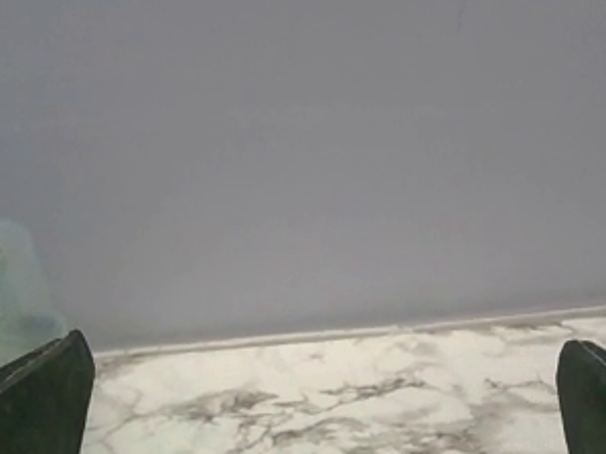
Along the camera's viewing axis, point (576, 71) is 715 mm out.
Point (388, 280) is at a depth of 808 mm.
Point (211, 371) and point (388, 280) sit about 198 mm from each other.
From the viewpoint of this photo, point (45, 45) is 626 mm away.
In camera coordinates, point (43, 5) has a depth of 609 mm.
